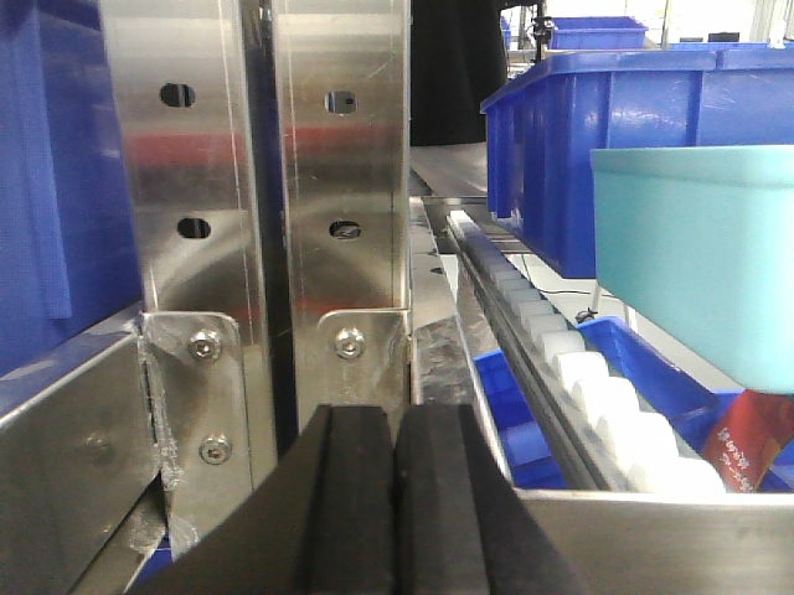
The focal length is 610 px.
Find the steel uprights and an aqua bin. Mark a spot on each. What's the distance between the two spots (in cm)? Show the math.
Steel uprights: at (341, 185), depth ≈ 24.0 cm
Aqua bin: at (695, 254), depth ≈ 30.6 cm
Gap in the image plane ≈ 17.3 cm
Depth gap = 30.6 - 24.0 = 6.6 cm
Straight-line distance = √(gap in the image plane² + depth gap²) = √(17.3² + 6.6²) = 18.5 cm
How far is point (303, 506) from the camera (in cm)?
8.2
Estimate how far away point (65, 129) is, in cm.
29.9
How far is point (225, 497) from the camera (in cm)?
30.7
